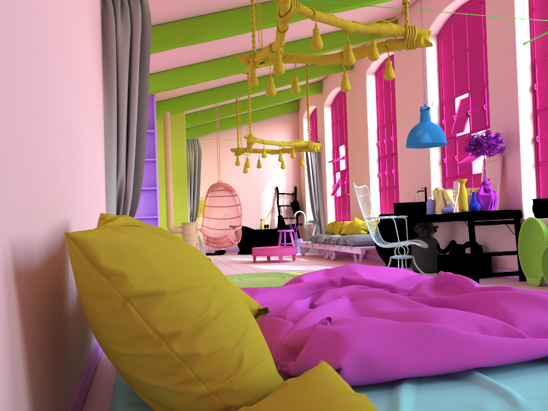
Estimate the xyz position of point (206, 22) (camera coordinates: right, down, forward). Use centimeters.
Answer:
(-78, -212, 646)

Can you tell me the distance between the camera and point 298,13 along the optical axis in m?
4.42

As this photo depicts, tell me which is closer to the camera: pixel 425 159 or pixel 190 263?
pixel 190 263

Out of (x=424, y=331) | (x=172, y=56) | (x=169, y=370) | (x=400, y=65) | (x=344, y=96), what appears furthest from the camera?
(x=344, y=96)

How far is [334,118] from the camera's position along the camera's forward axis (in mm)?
13066

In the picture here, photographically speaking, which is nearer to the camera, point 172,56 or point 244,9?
point 244,9

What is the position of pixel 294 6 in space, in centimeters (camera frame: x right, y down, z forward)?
(16, -155, 434)

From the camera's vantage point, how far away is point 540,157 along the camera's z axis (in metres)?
6.25

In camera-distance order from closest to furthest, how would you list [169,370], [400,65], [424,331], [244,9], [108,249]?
1. [108,249]
2. [169,370]
3. [424,331]
4. [244,9]
5. [400,65]

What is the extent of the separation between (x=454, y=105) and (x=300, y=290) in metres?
6.06

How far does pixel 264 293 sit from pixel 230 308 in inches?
42.6

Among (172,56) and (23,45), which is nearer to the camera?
(23,45)

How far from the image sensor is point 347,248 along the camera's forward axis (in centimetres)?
949

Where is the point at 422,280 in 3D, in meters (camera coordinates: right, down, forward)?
(0.90, 0.46, 3.31)

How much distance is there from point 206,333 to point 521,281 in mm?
5613

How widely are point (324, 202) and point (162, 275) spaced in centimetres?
1189

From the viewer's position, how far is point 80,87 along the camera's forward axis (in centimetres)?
282

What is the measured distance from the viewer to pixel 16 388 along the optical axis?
4.15ft

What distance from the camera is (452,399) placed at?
1618 millimetres

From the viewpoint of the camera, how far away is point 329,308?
89.0 inches

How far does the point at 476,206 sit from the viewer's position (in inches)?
243

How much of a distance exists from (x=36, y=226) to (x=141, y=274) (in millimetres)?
418

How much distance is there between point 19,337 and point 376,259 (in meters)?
9.30
